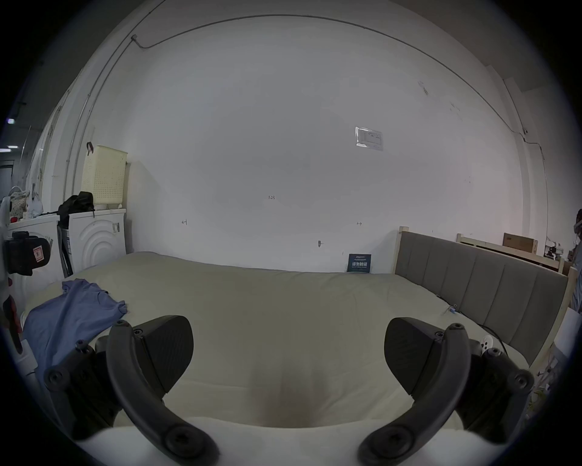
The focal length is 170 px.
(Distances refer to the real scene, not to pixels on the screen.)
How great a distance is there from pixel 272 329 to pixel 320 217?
2.596 feet

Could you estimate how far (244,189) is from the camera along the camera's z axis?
1084 millimetres

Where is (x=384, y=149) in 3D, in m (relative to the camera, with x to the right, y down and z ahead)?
(0.701, -0.628, 1.070)

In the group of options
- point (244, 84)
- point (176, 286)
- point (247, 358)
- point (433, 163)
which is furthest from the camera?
point (433, 163)

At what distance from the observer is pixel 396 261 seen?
42.22 inches

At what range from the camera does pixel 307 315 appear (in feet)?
1.929

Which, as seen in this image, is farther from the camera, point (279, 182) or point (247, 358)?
point (279, 182)

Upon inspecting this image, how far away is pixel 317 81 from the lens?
985mm

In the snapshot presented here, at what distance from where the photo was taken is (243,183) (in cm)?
107.9

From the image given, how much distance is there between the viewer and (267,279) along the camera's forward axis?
35.96 inches

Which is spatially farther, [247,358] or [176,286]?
[176,286]

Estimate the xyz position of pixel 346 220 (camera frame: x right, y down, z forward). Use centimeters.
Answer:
(37.2, -8.6, 113.0)

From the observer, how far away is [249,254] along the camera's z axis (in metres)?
1.136

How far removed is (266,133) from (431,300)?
136.3cm

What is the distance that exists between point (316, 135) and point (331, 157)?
0.186m

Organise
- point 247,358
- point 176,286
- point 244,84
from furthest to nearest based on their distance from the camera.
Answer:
point 244,84 → point 176,286 → point 247,358

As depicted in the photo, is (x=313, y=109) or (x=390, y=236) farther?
(x=390, y=236)

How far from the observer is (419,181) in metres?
1.103

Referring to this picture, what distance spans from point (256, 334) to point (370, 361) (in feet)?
1.123

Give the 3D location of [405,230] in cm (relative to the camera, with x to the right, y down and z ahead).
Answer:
(81.4, -2.4, 106.0)

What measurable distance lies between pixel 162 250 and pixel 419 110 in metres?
2.537

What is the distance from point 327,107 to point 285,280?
121.7cm

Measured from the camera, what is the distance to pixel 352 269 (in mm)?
1159
